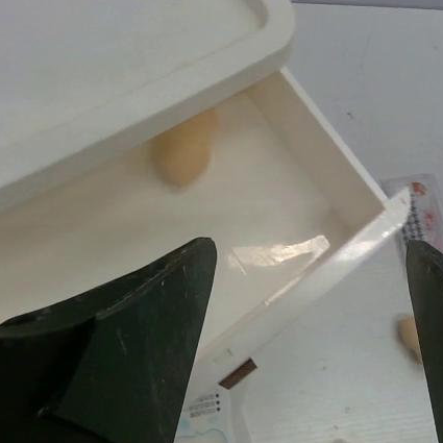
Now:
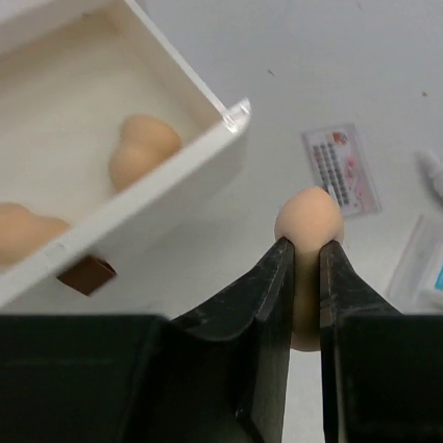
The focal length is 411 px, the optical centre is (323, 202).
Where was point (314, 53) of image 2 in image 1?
[393, 97]
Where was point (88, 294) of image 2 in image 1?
[229, 388]
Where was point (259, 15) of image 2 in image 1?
[338, 53]
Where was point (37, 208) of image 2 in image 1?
hidden
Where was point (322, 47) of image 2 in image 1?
[401, 91]
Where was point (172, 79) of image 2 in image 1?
[312, 151]
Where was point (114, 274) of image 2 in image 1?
[254, 368]
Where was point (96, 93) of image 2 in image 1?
[221, 155]
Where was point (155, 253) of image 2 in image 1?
hidden
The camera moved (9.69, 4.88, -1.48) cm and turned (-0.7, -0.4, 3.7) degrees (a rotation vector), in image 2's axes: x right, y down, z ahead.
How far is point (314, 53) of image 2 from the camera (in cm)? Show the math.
Match in image 1: (393, 97)
Lens distortion: small
With the camera's turn undone = (393, 97) rotated by (0.7, 0.4, -3.7) degrees = (389, 87)
Disparity in x = 389 − 314 = 75 px
Pixels from centre = 389 − 323 = 66 px
Depth = (focal length × move right − pixels from centre × move ahead) ÷ disparity = (411 × 9.69 − 66 × (-1.48)) ÷ 75 = (3982.59 − (-97.68)) ÷ 75 = 4080.27 ÷ 75 = 54.4 cm
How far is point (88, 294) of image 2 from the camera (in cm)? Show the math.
Match in image 1: (229, 388)
Lens distortion: small
With the camera's turn undone = (229, 388) rotated by (0.7, 0.4, -3.7) degrees = (244, 387)
Disparity in x = 244 − 88 = 156 px
Pixels from centre = 244 − 323 = -79 px
Depth = (focal length × move right − pixels from centre × move ahead) ÷ disparity = (411 × 9.69 − (-79) × (-1.48)) ÷ 156 = (3982.59 − 116.92) ÷ 156 = 3865.67 ÷ 156 = 24.8 cm
